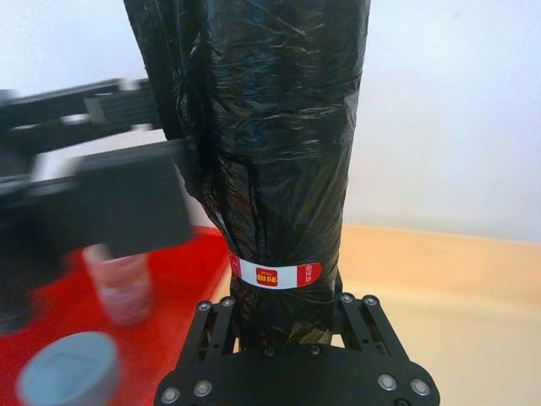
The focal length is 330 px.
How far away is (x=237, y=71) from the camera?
0.080 metres

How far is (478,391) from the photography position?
0.880ft

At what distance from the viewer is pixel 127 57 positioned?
0.373 metres

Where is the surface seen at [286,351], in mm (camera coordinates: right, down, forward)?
(6, 51, 114)

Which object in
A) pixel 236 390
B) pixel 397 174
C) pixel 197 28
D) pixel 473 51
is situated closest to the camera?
pixel 197 28

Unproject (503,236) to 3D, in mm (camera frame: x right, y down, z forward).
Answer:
(276, 39, 387)

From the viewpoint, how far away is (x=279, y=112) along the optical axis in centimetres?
8.3

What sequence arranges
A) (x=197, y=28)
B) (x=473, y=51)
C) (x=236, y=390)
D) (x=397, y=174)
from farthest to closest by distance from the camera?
(x=397, y=174), (x=473, y=51), (x=236, y=390), (x=197, y=28)

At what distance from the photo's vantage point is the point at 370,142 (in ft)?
1.204

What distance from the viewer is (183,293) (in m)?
0.364

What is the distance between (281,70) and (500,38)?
32.8 centimetres

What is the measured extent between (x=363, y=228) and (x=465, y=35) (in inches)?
8.04

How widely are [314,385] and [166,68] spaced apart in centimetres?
10.0

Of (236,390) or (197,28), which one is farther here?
(236,390)

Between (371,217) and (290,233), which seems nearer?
(290,233)

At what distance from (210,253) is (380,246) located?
18.2 centimetres

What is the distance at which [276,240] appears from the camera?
0.345 ft

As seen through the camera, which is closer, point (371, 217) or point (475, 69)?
point (475, 69)

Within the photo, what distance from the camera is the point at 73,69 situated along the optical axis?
15.44 inches

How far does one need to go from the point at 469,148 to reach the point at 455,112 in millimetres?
43

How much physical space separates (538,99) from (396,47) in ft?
0.472

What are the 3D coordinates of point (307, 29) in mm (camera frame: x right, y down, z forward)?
(9, -39, 74)

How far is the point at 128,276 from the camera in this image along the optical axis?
300 mm
